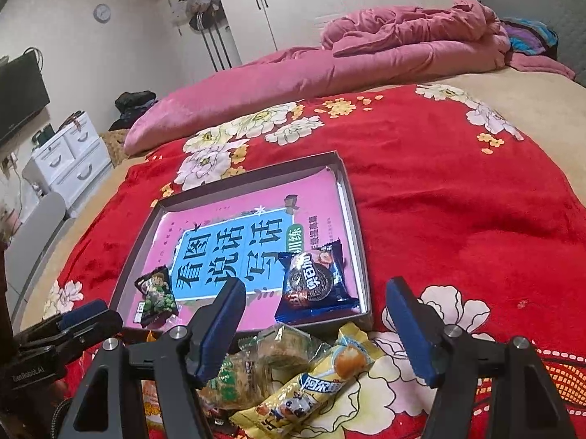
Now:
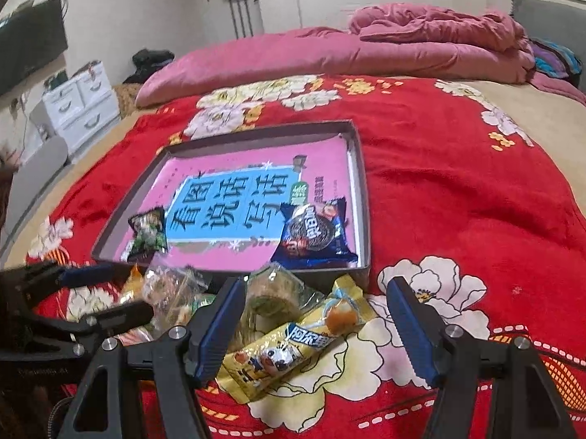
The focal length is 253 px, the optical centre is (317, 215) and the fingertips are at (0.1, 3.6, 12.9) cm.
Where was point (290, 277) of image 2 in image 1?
[296, 332]
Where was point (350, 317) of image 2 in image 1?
[358, 361]
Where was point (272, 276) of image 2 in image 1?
[278, 337]
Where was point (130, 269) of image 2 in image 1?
[145, 333]
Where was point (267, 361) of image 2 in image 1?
[286, 411]
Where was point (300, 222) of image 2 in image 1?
[299, 273]
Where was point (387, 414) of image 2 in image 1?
out of view
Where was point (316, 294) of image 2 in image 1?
[322, 346]
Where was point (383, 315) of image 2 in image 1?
[390, 353]
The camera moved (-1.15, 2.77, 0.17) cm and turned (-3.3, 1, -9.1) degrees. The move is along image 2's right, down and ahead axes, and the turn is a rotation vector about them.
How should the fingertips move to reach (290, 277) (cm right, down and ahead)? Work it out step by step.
Same point in image 1: (296, 332)
Lens distortion: too large to triangulate
Depth by eye ≈ 16.3 cm
Right of the camera = (x − centre x) × depth / focal length = (290 − 317) × 16.3 / 253 = -1.7 cm
Down from the camera = (y − centre y) × depth / focal length = (277 − 215) × 16.3 / 253 = 4.0 cm
From the fingertips = (right, down, depth) − fingertips = (-1.7, 4.0, 16.3) − (0.1, 3.6, 12.9) = (-1.8, 0.4, 3.4) cm
Would closing now pinch that exact spot? no
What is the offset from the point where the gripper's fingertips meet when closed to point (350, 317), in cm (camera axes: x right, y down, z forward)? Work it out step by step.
Same point in image 1: (358, 361)
Lens distortion: too large to triangulate
Depth by eye ≈ 15.7 cm
Right of the camera ≈ 2.2 cm
Down from the camera ≈ 6.8 cm
From the fingertips = (right, down, depth) − fingertips = (2.2, 6.8, 15.7) − (0.1, 3.6, 12.9) = (2.1, 3.2, 2.8) cm
Would closing now pinch that exact spot? no
